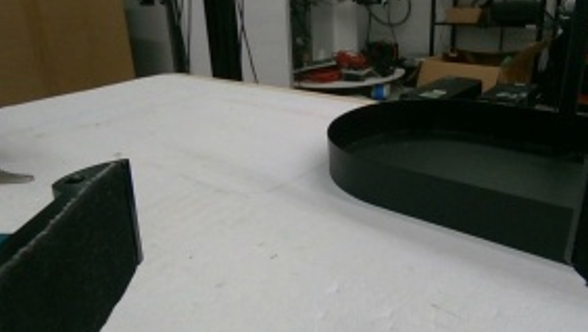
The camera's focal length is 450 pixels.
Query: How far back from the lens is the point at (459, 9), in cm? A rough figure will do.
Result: 287cm.
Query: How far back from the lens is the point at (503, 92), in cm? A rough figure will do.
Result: 175cm.
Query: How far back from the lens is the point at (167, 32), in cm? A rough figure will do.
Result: 229cm.
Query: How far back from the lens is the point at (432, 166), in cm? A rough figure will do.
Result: 33cm.
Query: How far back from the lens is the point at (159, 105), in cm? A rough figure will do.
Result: 56cm.
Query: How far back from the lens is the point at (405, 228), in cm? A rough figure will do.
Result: 25cm.
